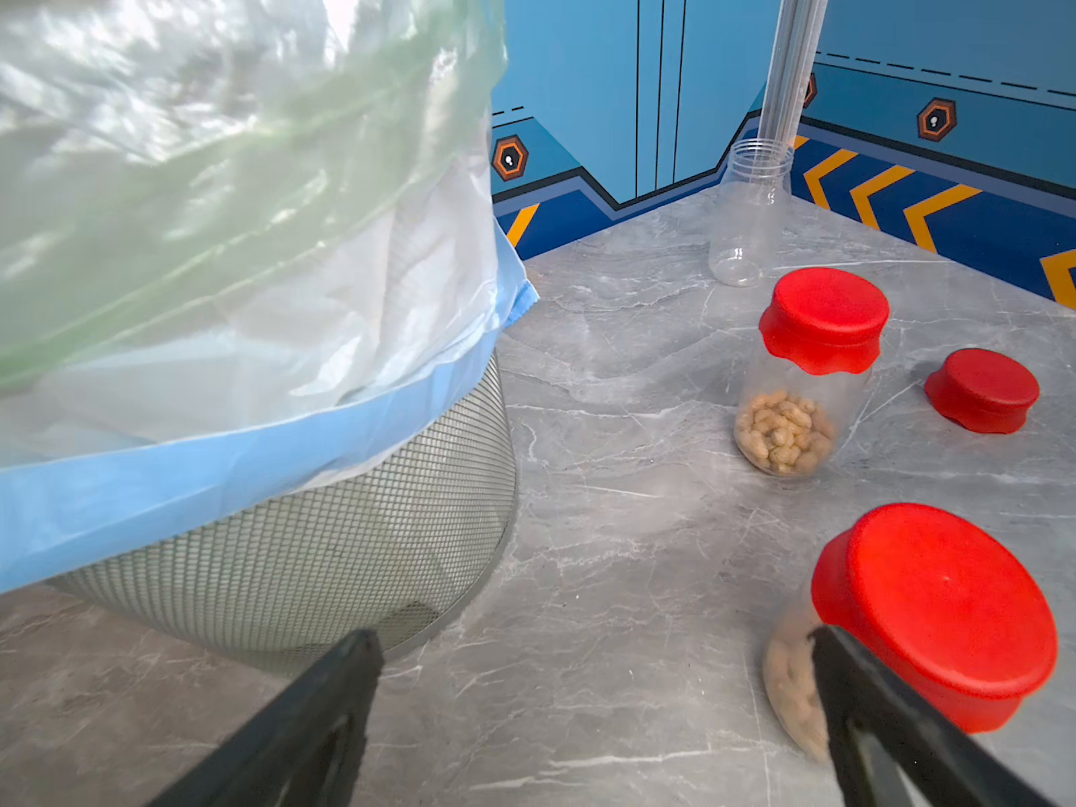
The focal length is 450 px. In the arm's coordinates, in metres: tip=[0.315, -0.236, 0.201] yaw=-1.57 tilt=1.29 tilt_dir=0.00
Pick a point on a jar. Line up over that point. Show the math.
Jar: at (808, 374)
Spot straight below the gripper: (608, 799)
Offset right in the image: about 0.126 m
Offset up in the image: about 0.175 m
Image right, in the arm's axes = (cos(yaw), sin(yaw)) = (cos(-1.57), sin(-1.57)) = (0.001, -1.000)
Image up, in the arm's axes = (-sin(yaw), cos(yaw)) = (1.000, 0.001)
Move = offset right * image right + offset up * image up = 0.126 * (0.001, -1.000) + 0.175 * (1.000, 0.001) = (0.175, -0.126) m
New position = tip + move = (0.315, -0.236) + (0.175, -0.126) = (0.490, -0.362) m
Distance to move = sqrt(0.175^2 + (-0.126)^2) = 0.216 m
Lined up to begin with (within 0.02 m)? 0.216 >= 0.02, so no
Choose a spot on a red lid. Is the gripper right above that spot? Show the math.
Red lid: at (826, 315)
Spot straight below the gripper: (608, 799)
Offset right in the image: about 0.130 m
Offset up in the image: about 0.186 m
Image right, in the arm's axes = (cos(yaw), sin(yaw)) = (cos(-1.57), sin(-1.57)) = (0.001, -1.000)
Image up, in the arm's axes = (-sin(yaw), cos(yaw)) = (1.000, 0.001)
Move = offset right * image right + offset up * image up = 0.130 * (0.001, -1.000) + 0.186 * (1.000, 0.001) = (0.186, -0.130) m
New position = tip + move = (0.315, -0.236) + (0.186, -0.130) = (0.501, -0.366) m
Distance to move = sqrt(0.186^2 + (-0.130)^2) = 0.227 m
Lined up (within 0.02 m)? 0.227 >= 0.02, so no
